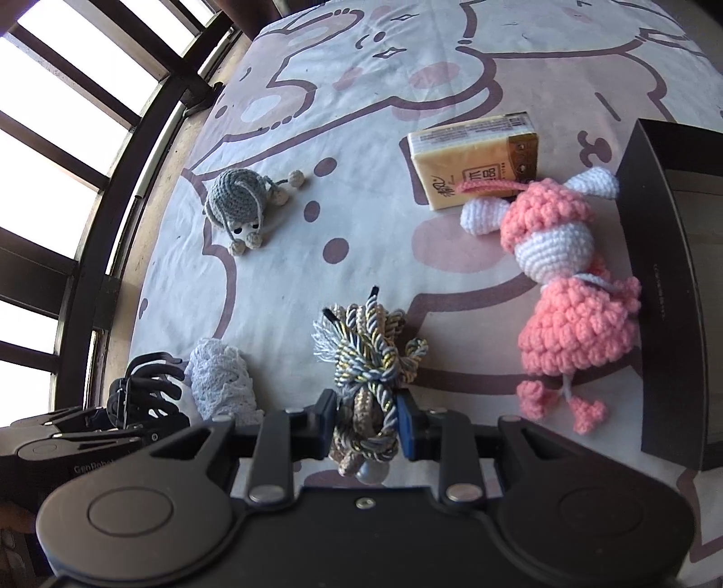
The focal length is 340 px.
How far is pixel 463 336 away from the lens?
192 millimetres

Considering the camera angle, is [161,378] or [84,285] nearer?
[161,378]

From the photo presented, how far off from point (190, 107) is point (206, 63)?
0.18 metres

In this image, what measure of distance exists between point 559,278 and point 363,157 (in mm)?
180

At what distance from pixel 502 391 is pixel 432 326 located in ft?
0.19

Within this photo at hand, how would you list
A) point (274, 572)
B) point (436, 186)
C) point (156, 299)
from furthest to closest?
1. point (156, 299)
2. point (436, 186)
3. point (274, 572)

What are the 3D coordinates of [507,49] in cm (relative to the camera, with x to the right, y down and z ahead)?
(13.7, -26.2, 23.4)

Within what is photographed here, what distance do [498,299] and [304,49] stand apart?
0.42 metres

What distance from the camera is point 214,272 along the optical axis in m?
0.28

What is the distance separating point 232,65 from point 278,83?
40.8 cm

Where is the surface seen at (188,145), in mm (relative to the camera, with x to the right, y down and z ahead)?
(-332, -311, 500)

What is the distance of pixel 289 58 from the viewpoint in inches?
14.07

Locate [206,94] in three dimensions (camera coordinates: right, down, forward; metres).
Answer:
(-0.326, -0.443, 0.515)

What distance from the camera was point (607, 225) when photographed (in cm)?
17.3

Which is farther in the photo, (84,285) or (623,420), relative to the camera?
(84,285)

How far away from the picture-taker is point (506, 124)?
15.7 cm

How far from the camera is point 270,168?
0.29 metres

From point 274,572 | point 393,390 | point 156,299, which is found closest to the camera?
point 274,572

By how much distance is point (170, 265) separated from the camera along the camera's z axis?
0.32 m

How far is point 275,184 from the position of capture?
0.26 meters

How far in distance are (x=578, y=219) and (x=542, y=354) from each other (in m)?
0.07

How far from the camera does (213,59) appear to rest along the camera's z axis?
1.941 feet
